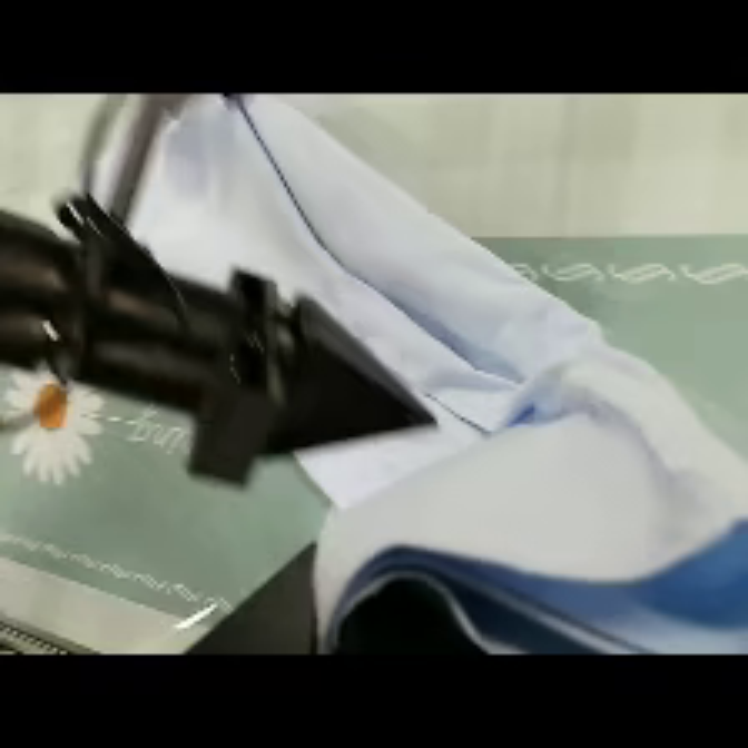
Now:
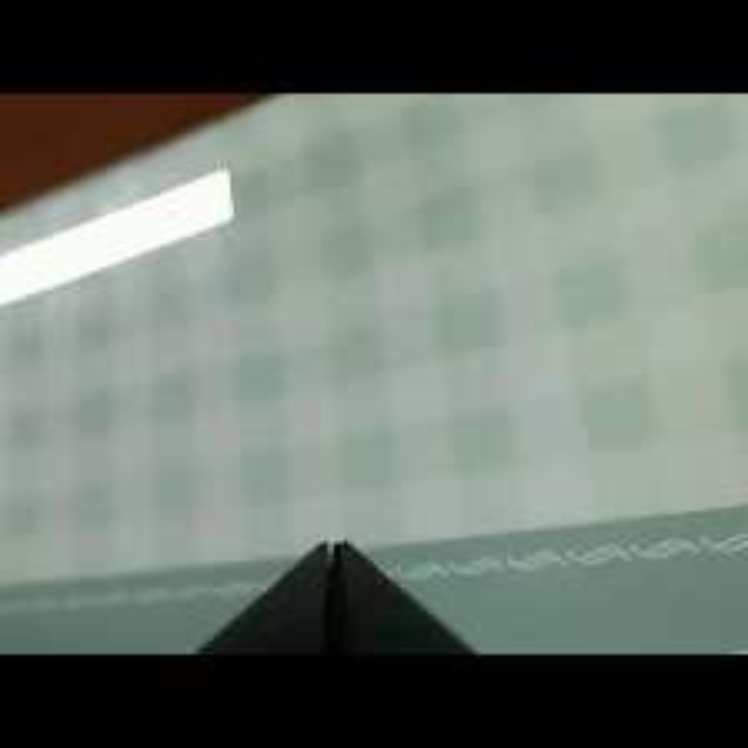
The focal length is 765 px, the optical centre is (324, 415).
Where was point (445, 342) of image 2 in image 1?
out of view
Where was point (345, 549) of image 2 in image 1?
on the gripper
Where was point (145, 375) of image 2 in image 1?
out of view
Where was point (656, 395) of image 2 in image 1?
out of view
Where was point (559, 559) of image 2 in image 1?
out of view
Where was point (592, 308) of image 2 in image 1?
out of view
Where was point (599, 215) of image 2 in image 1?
out of view
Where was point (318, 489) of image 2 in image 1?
[518, 159]
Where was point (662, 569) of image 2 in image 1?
out of view
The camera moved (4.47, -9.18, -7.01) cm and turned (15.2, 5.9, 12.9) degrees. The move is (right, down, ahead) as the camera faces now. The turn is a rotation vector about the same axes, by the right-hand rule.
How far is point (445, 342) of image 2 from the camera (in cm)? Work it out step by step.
Same point in image 1: out of view, so can't triangulate
Depth ~ 50.9 cm
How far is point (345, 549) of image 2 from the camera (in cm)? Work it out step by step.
Same point in image 1: it moves with the camera, so can't triangulate
Depth ~ 19.0 cm
